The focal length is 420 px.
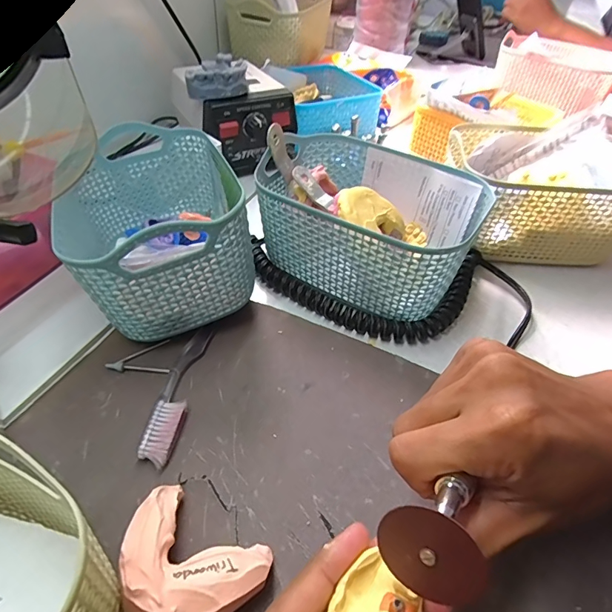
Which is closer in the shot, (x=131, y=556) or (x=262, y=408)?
(x=131, y=556)

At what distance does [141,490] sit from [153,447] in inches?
0.89

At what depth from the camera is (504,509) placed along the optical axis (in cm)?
16.9

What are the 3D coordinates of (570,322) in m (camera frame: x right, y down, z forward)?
(0.213, 0.013, 0.334)

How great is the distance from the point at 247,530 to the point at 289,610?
7.4 centimetres

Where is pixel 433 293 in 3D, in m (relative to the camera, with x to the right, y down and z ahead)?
(0.089, -0.009, 0.291)

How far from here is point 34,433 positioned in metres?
0.243

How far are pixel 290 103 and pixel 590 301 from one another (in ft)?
1.138

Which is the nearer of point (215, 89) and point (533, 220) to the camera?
point (533, 220)

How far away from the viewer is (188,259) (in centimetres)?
24.8

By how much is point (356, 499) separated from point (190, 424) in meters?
0.107

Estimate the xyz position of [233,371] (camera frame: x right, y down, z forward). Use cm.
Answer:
(-5.0, 4.5, 28.4)

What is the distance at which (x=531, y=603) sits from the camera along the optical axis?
0.645 feet

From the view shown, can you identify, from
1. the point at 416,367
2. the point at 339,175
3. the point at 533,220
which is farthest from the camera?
the point at 339,175

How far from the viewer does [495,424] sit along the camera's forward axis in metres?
0.157

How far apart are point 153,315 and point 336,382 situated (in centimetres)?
12.7

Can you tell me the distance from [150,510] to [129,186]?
272 millimetres

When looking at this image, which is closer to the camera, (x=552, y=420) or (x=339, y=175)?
(x=552, y=420)

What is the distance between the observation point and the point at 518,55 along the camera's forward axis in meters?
0.593

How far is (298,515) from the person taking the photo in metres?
0.220

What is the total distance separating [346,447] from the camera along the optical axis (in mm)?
249

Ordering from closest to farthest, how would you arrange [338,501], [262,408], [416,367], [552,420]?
[552,420]
[338,501]
[262,408]
[416,367]

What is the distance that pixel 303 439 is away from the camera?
0.251m
